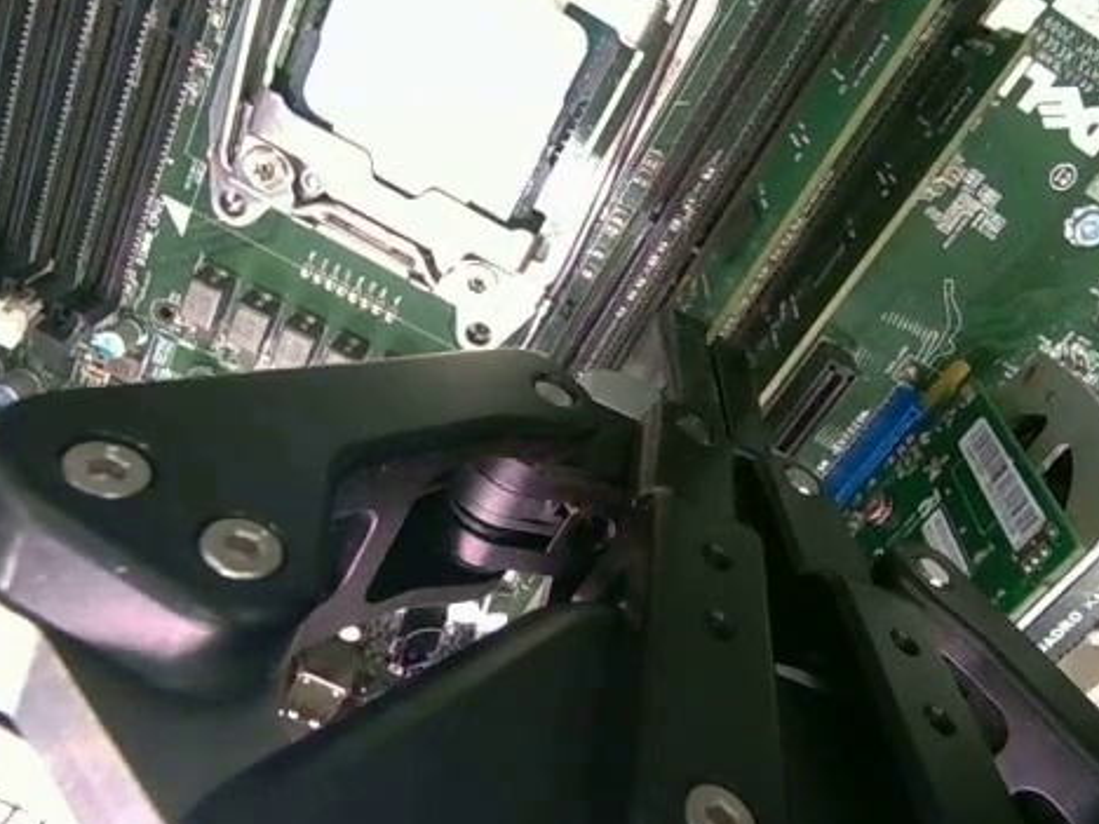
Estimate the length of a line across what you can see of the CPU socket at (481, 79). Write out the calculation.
True size ≈ 7.9 cm
Opposite edges: (237, 20), (650, 121)
Apparent size = sqrt((650 - 237)^2 + (121 - 20)^2) = 425 px
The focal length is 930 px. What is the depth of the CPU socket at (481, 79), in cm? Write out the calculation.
Depth = focal length * true size / apparent size = 930 * 7.9 / 425 = 17.3 cm
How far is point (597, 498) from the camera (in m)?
0.12
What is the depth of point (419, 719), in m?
0.07
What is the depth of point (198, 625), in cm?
6.8
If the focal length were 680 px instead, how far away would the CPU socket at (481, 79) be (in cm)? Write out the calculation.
Depth = focal length * true size / apparent size = 680 * 7.9 / 425 = 12.6 cm
